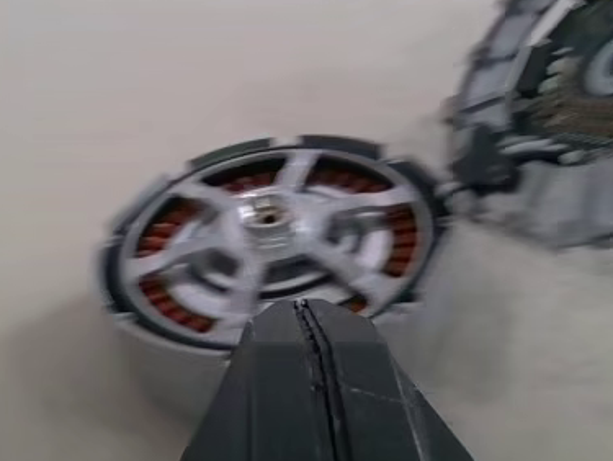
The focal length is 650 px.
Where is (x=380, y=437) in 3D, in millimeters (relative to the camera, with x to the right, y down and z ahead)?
(7, 20, 63)

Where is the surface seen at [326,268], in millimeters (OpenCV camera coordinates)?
(4, 9, 155)

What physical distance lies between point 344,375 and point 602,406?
11.1cm

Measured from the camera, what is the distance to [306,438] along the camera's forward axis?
6.2 cm

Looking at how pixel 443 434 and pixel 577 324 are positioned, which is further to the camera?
pixel 577 324

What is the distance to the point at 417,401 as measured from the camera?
70mm

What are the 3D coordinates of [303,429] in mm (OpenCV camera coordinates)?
(0, 20, 63)

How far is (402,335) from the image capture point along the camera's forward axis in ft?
0.475

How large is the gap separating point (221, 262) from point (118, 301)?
0.089ft

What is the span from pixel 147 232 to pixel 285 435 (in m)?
0.116

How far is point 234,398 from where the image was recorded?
0.071 m

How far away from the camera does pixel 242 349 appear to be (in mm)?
81

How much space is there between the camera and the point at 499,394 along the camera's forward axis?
15.7cm

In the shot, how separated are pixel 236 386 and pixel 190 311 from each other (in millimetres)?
78

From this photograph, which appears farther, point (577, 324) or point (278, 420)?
point (577, 324)

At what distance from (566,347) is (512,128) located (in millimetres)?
62

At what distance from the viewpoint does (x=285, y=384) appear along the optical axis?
69 millimetres

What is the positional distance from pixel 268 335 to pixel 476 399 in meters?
0.093

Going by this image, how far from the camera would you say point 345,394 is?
0.068 m

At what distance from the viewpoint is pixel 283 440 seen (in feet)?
0.203
